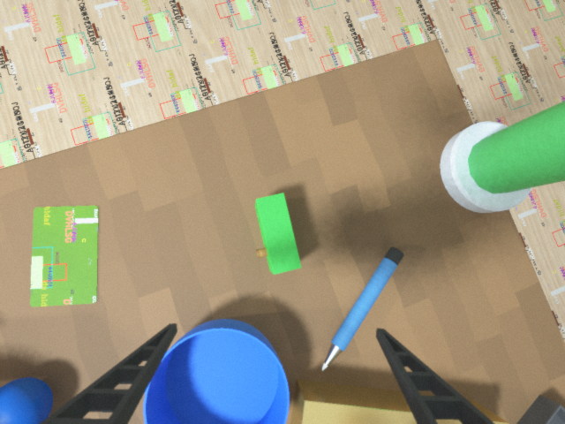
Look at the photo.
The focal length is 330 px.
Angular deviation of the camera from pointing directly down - 9°
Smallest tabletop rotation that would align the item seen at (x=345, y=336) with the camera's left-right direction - 55°
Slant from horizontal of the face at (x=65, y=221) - 0°
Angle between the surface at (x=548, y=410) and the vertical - 1°
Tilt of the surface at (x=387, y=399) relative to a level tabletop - 90°
